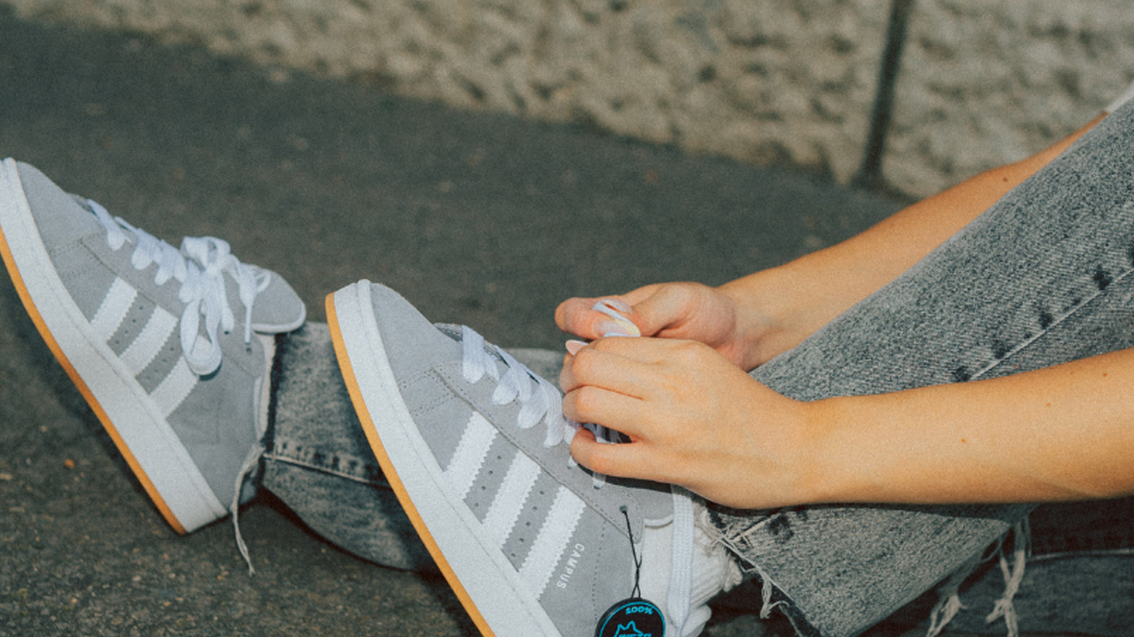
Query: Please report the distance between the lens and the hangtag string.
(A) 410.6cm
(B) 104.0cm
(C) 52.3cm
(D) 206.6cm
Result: B
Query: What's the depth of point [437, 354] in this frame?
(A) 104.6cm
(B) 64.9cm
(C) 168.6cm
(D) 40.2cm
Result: A
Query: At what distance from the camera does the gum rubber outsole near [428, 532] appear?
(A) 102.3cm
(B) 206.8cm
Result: A
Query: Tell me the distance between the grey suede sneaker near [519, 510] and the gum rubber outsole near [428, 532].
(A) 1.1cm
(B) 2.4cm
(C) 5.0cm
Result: C
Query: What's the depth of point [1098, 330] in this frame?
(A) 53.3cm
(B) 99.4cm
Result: B
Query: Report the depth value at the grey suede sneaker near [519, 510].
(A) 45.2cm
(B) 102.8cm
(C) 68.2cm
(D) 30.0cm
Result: B
